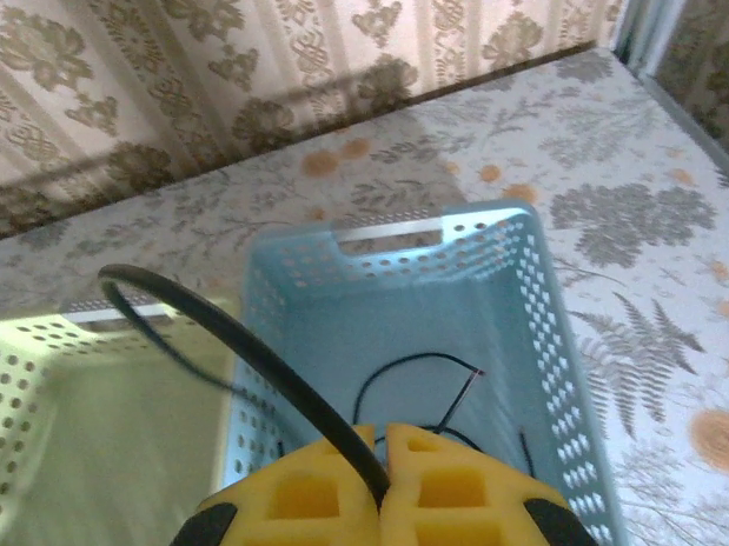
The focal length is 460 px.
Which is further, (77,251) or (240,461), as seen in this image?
(77,251)

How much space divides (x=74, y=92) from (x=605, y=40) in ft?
1.819

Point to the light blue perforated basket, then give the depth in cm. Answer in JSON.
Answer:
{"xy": [558, 346], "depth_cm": 27.8}

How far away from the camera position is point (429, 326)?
0.367 metres

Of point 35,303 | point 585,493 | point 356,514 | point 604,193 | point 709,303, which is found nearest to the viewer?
point 356,514

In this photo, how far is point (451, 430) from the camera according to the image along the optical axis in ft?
1.055

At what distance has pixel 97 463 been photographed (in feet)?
1.178

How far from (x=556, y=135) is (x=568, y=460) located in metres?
0.306

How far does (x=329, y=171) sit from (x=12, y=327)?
300 mm

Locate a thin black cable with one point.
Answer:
(234, 333)

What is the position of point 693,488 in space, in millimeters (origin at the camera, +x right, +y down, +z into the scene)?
(208, 137, 283)

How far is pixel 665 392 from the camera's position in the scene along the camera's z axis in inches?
12.33

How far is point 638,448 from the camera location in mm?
299

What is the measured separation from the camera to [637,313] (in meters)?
0.344

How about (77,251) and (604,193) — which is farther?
(77,251)

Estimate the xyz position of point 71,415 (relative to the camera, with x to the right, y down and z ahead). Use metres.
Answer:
(-0.245, 0.120, 0.384)

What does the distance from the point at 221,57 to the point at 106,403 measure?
0.321 metres

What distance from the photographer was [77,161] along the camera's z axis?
47.4 cm

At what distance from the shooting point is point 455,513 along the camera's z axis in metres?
0.060
